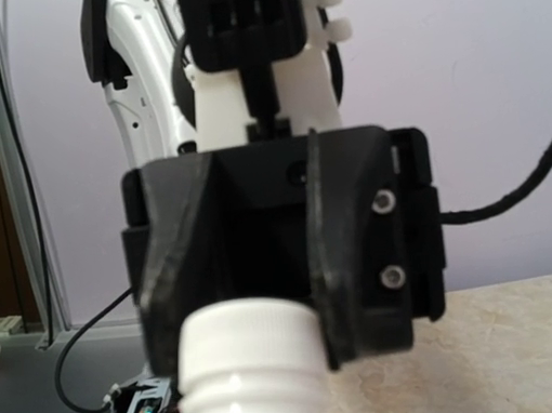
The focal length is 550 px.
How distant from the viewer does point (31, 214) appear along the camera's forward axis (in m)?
0.732

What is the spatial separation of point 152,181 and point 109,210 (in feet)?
2.119

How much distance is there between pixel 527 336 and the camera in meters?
0.596

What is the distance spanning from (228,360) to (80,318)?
2.582 feet

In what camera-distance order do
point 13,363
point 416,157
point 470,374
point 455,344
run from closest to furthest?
point 416,157 → point 470,374 → point 455,344 → point 13,363

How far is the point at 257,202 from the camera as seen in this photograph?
0.161m

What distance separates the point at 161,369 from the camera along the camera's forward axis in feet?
0.306

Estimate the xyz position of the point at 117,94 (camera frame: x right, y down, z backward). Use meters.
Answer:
(-0.139, -0.098, -0.468)

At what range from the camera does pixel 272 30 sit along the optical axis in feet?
0.496

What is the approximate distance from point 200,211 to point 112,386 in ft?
1.771

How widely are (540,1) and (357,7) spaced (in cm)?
25.7

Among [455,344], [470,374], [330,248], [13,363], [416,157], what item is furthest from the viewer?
[13,363]

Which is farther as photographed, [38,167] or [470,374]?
[38,167]

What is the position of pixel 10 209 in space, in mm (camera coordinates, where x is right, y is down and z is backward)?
(-379, 4, -739)

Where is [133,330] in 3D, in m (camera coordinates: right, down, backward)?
(-0.201, 0.176, -0.757)

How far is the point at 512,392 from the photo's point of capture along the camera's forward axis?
50.3 cm

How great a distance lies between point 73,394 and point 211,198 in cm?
56.1

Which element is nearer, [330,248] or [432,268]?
[330,248]

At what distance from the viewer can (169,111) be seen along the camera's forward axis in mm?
338

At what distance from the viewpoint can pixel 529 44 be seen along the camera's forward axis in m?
0.705

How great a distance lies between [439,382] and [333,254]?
0.506 metres

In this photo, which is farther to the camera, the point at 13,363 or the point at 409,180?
the point at 13,363

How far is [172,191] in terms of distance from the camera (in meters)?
0.133
